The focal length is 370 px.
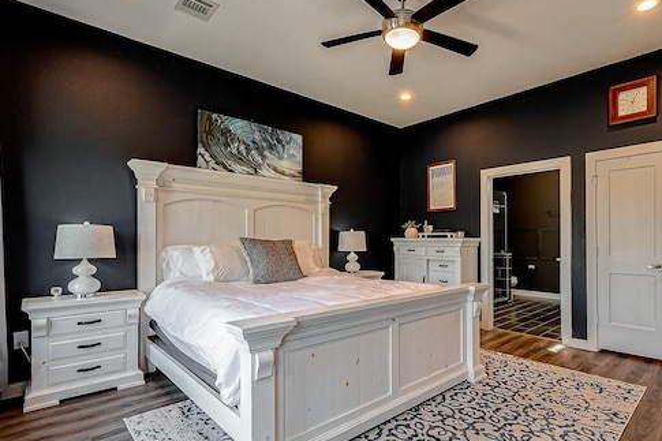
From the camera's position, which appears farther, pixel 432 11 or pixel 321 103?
pixel 321 103

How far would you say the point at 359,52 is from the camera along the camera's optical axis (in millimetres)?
3444

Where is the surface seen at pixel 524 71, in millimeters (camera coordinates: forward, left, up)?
(3651, -1996, 1518)

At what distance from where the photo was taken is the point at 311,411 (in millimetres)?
1856

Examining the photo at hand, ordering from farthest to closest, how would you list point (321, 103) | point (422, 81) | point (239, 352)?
1. point (321, 103)
2. point (422, 81)
3. point (239, 352)

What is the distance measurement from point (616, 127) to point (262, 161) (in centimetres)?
365

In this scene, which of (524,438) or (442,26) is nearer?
(524,438)

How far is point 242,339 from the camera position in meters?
1.57

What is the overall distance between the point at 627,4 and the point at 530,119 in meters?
1.63

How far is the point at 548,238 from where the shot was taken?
6.61 m

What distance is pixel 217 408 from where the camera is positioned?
195cm

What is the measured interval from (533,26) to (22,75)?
3.92 m

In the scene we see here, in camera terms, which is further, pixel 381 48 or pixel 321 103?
pixel 321 103

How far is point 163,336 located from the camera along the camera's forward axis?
9.51 feet

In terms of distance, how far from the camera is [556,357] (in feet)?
10.7

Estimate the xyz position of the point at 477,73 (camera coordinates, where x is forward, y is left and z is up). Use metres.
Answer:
(3.74, -1.52, 1.52)

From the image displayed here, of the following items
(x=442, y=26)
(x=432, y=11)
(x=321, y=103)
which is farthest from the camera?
(x=321, y=103)

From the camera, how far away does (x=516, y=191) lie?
23.6ft

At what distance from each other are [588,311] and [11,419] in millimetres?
4785

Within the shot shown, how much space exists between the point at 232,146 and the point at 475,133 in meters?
3.02

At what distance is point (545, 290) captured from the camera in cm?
656

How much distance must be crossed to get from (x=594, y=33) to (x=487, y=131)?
1.70 meters

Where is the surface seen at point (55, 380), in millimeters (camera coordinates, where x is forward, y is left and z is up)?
(2692, 1873, -1108)
